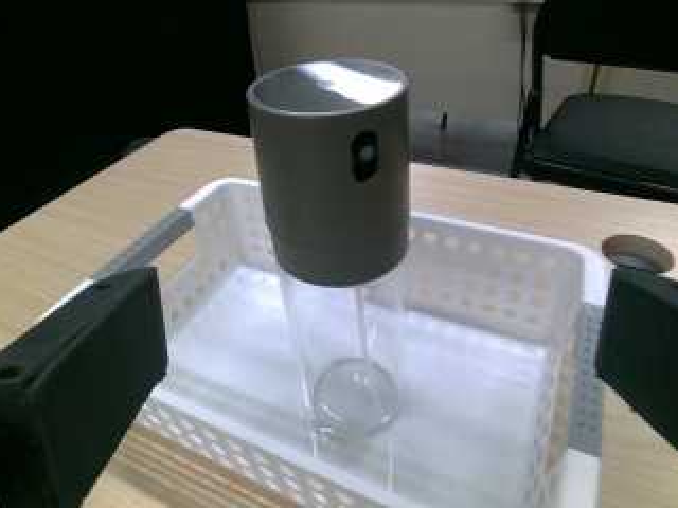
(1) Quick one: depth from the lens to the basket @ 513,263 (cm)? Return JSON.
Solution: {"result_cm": 27.6}
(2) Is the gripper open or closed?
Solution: The gripper is open.
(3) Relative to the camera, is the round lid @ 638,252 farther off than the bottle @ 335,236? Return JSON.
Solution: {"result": true}
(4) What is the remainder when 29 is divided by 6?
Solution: The remainder is 5.
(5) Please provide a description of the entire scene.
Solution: A transparent container with a dark grey cylindrical top stands in a white plastic basket with grey handles, which rests on a light wood-coloured table. Black gripper fingers are visible at the left and right edges of the view. A black chair stands in the background on the right, and a dark area fills the upper left.
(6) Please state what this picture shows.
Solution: The picture shows a clear bottle with a dark grey top standing in a white perforated basket on a wooden table, between two black gripper fingers.
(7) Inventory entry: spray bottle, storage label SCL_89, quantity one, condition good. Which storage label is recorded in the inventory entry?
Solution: SCL_89
